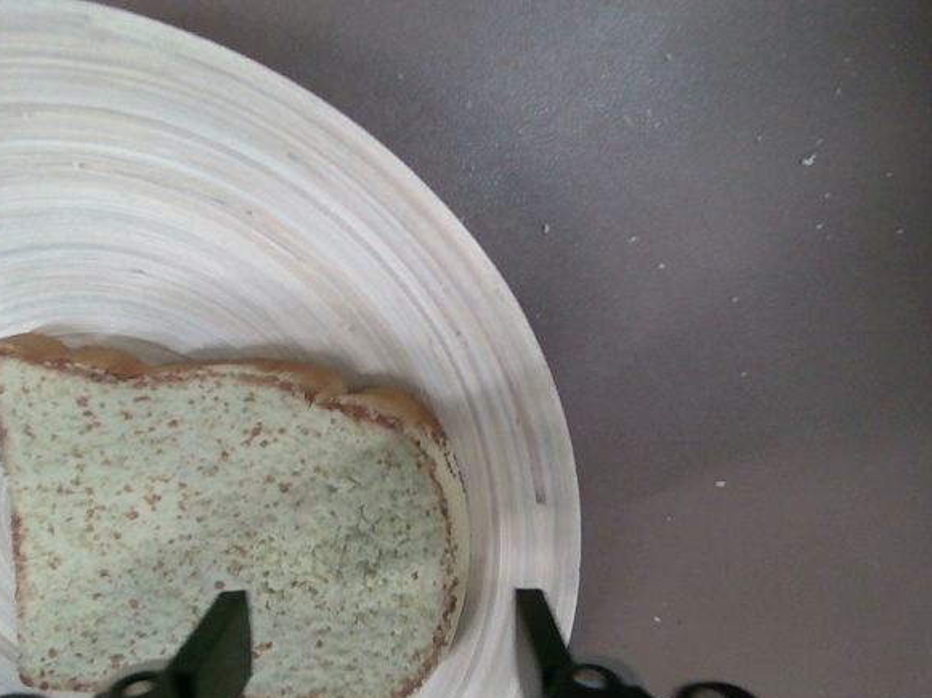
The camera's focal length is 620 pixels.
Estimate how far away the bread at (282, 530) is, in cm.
19.0
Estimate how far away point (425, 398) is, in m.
0.179
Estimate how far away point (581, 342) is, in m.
0.206
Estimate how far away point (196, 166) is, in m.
0.165
